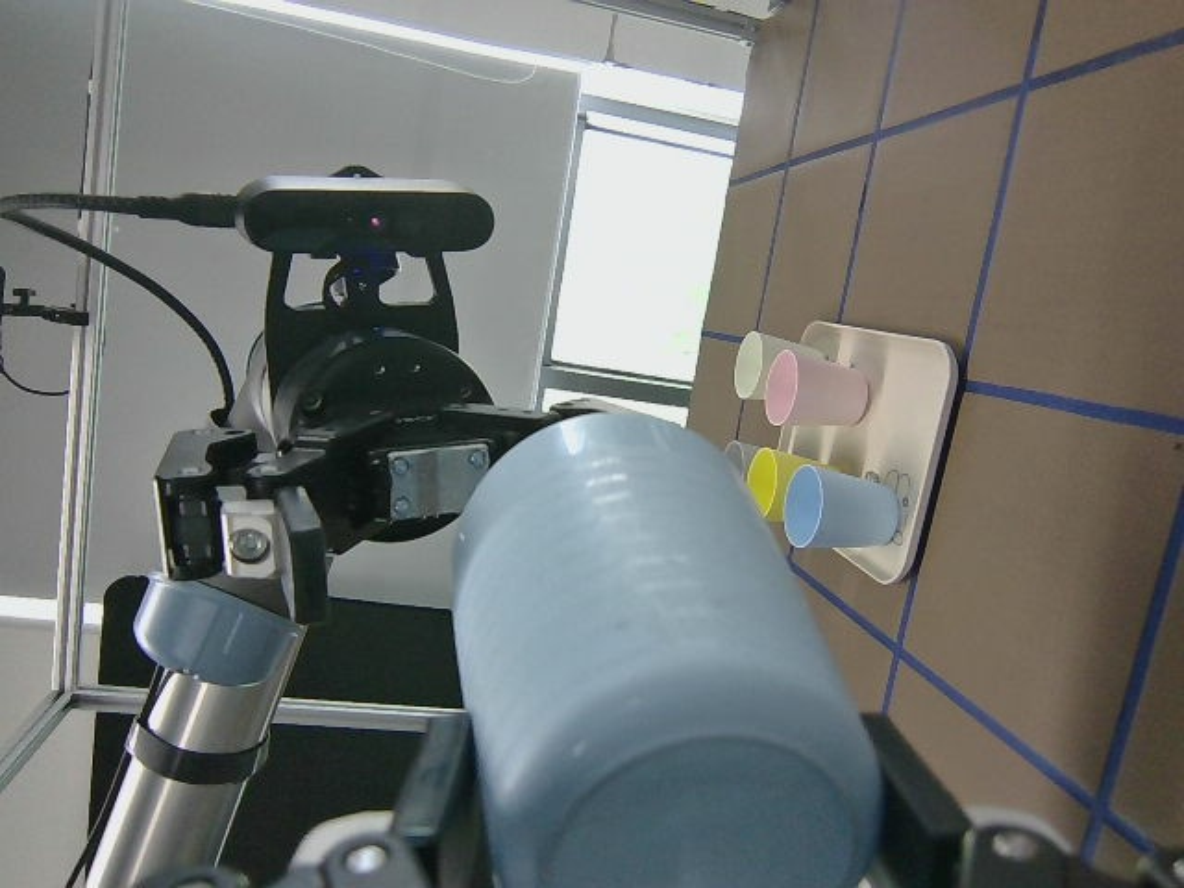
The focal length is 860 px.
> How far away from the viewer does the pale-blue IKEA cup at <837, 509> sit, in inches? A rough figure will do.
approx. 29 in
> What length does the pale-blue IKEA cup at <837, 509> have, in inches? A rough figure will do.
approx. 4 in
